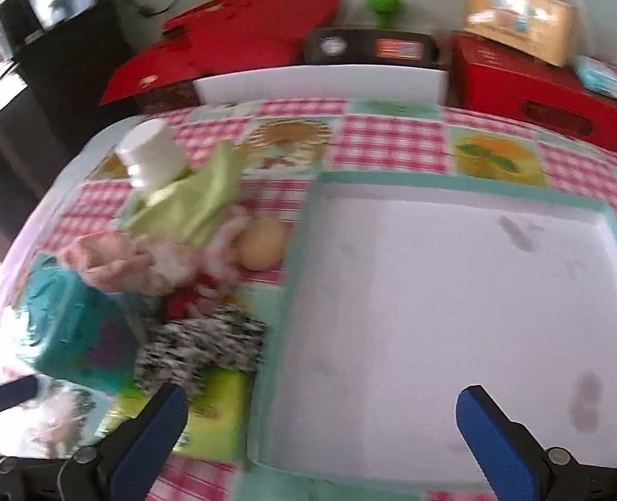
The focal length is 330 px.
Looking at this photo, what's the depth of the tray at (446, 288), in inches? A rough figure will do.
9
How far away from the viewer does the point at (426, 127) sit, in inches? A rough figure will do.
14
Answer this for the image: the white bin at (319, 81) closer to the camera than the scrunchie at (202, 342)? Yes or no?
No
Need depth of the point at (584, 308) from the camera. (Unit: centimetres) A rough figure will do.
19
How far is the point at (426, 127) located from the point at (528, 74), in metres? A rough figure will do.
0.25
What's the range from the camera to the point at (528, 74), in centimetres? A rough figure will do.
37
